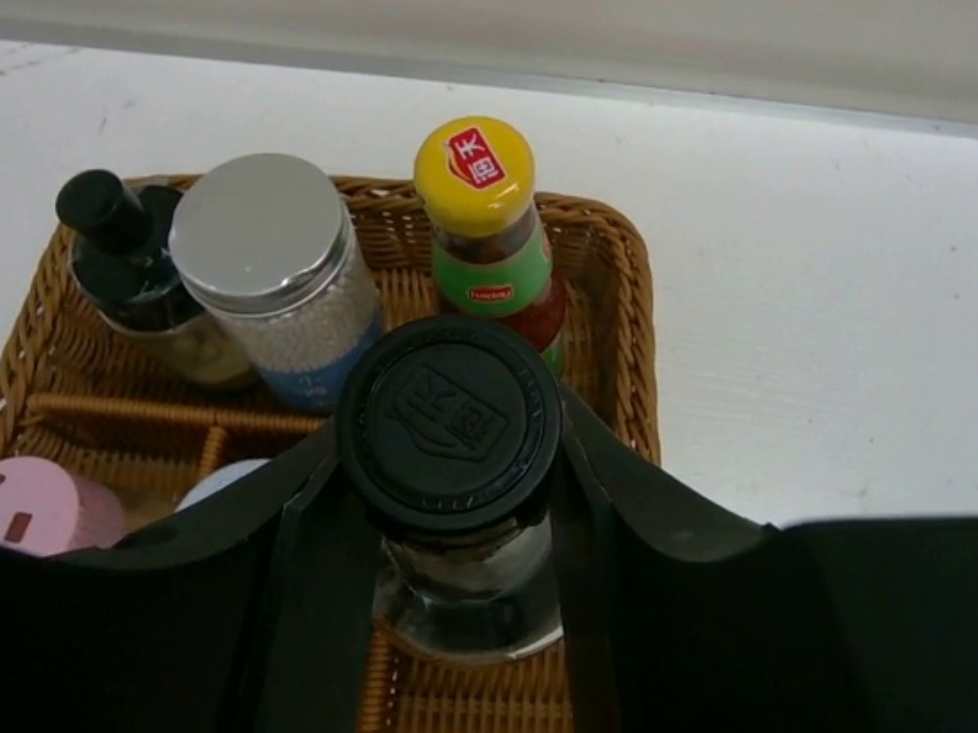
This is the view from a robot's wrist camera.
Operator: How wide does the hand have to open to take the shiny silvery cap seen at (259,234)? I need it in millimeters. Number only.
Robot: 56
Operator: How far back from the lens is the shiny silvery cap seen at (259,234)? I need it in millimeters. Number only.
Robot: 228
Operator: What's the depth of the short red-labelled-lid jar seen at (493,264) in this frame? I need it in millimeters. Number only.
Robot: 209
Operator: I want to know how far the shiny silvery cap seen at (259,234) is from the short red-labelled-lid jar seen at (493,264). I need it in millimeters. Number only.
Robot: 79
